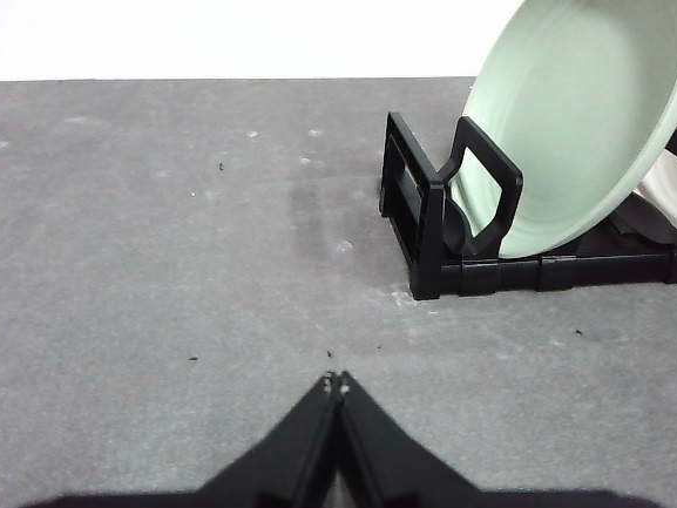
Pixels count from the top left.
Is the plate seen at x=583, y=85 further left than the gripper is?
no
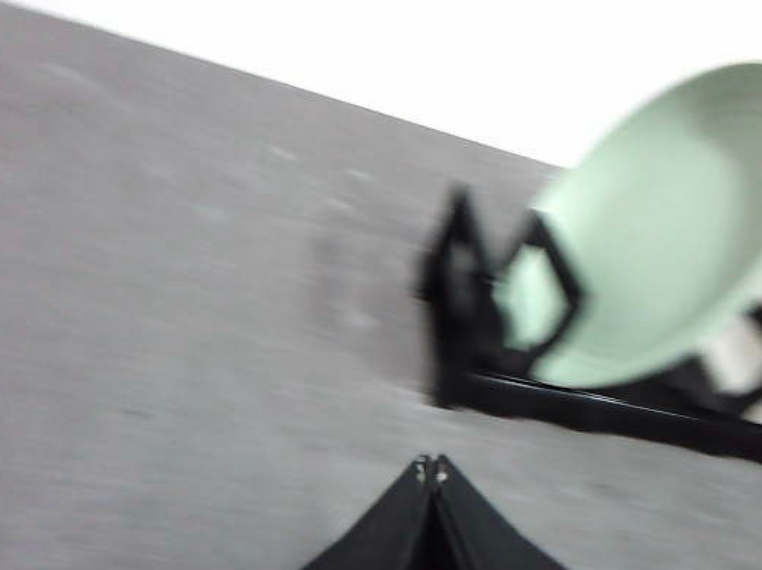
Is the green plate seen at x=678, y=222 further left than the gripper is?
no
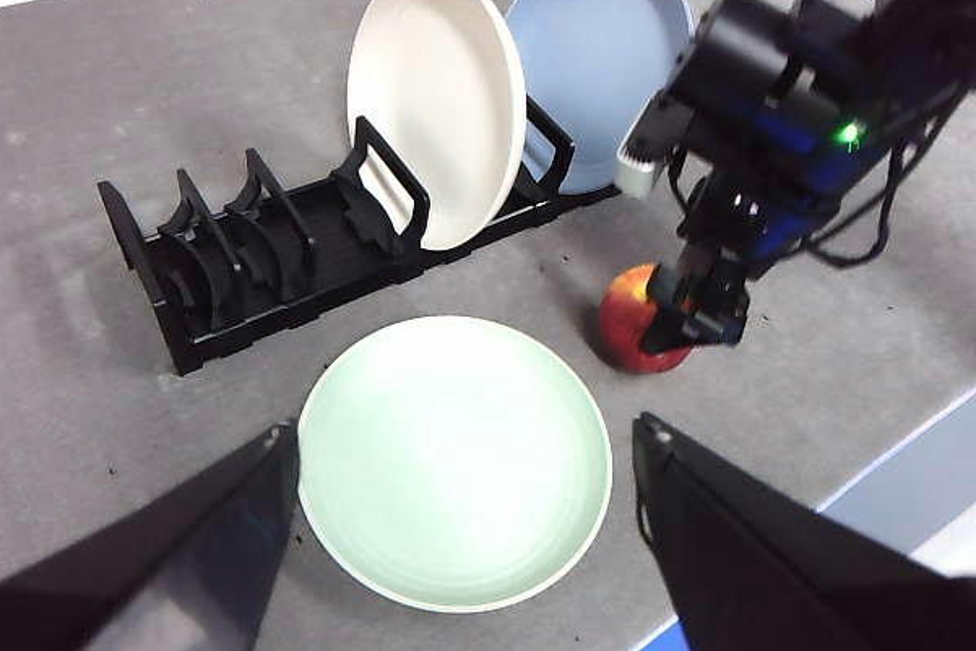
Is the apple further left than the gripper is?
no
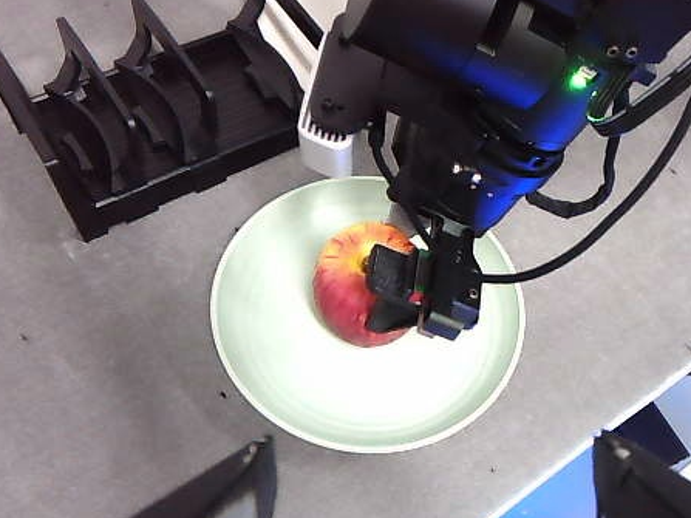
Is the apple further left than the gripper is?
yes
